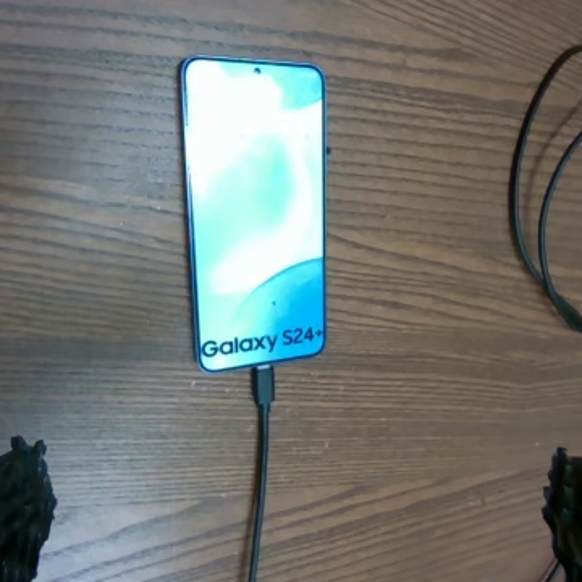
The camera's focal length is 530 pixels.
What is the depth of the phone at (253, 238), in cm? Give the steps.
Real size ~ 15.6 cm
Endpoints: (253, 62), (253, 366)
Size in the image = 366 - 62 = 304 px
Depth = focal length * real size / size in the image = 530 * 15.6 / 304 = 27.2 cm
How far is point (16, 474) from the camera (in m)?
0.085
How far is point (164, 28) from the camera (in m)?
0.246
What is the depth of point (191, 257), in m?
0.265
